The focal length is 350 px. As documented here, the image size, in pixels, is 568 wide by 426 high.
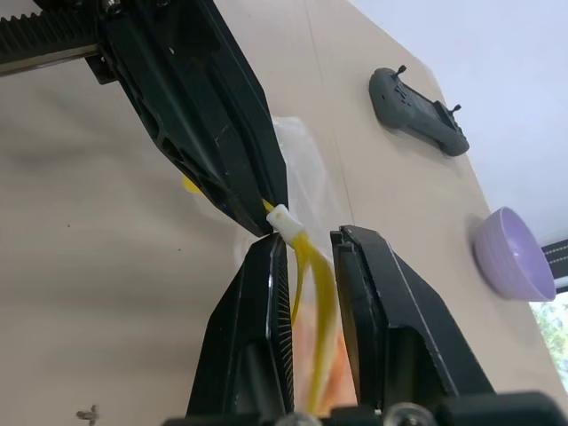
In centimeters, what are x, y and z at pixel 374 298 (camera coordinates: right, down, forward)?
(1.8, 1.6, 6.5)

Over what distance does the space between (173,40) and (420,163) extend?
0.441 m

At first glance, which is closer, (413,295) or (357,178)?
(413,295)

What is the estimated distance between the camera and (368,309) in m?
0.064

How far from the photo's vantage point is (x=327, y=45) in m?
0.436

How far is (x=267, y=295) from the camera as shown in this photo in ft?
0.226

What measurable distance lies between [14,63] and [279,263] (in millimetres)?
93

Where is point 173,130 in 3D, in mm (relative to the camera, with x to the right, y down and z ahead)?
(-28, -22, 91)

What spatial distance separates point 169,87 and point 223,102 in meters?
0.014

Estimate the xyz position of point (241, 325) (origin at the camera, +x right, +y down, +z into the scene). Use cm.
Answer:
(-0.7, 2.1, 6.5)

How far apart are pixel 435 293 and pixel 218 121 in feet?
0.217

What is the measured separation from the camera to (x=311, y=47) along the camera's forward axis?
405mm

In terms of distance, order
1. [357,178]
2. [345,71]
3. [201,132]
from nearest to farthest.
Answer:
[201,132] < [357,178] < [345,71]

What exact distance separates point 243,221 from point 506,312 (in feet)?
1.582

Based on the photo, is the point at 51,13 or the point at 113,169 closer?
the point at 51,13

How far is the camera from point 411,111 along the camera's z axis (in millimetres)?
422

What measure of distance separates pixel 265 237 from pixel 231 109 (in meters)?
0.036

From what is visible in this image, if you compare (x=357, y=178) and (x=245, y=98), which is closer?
(x=245, y=98)

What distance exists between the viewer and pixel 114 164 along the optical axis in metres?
0.190

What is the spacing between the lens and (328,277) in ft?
0.299

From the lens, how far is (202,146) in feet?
0.301

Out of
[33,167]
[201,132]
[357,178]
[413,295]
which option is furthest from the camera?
[357,178]

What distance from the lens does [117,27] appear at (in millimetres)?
94
